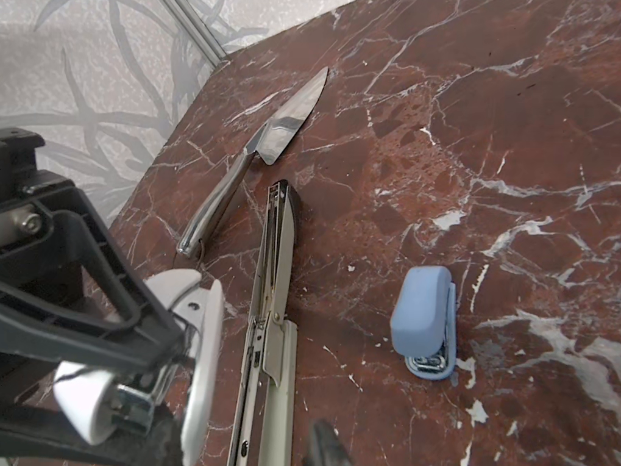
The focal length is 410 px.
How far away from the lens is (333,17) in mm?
623

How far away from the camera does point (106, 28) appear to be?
2.237 feet

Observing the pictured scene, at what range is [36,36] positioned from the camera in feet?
1.949

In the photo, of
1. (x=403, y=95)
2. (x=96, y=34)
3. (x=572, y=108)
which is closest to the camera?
(x=572, y=108)

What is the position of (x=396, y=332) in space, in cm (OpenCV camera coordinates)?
(4.6, 5.2, 25.0)

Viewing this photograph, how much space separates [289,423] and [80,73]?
0.655 metres

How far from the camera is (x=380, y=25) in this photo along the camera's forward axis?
1.747 ft

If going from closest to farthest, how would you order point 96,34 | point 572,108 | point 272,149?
point 572,108
point 272,149
point 96,34

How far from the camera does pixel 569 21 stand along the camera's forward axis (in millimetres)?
369

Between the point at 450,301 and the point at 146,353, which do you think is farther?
the point at 450,301

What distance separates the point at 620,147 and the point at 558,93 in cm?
6.7

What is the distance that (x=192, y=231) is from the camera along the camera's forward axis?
17.62 inches

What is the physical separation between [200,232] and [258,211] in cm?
6.8

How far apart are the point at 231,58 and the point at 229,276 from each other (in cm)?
52.0

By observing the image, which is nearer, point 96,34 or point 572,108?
point 572,108

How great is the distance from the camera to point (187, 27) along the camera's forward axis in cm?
79.2

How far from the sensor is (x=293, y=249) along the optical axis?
0.386 meters

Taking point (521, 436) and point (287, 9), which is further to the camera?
point (287, 9)

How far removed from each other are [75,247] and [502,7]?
0.444 m

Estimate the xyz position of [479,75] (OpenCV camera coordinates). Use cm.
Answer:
(14.4, -13.2, 38.7)

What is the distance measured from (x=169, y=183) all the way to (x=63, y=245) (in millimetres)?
510

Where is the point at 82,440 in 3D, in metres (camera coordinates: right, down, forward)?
(-0.064, 0.054, 0.109)

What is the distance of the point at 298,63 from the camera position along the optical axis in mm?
600
